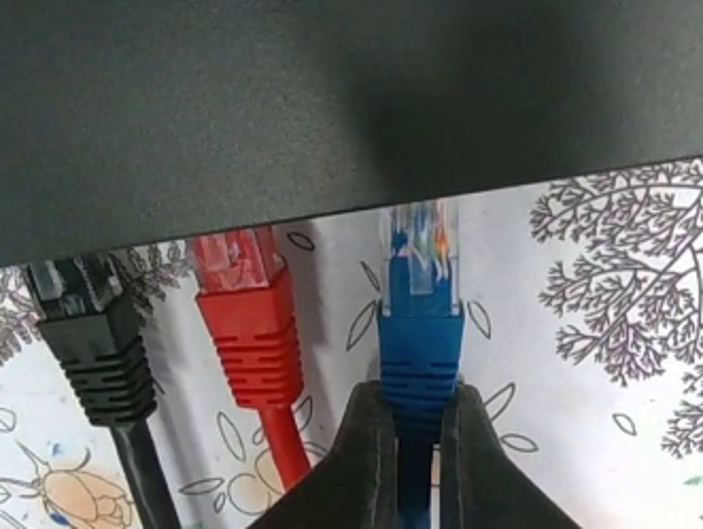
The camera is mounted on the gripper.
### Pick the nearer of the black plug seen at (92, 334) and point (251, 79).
point (251, 79)

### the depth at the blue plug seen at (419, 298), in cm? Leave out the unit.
12.6

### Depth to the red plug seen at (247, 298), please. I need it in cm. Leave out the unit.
13.5

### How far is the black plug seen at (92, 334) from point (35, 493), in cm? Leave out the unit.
5.8

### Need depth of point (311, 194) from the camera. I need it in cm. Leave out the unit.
11.3

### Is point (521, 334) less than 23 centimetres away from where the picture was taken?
Yes

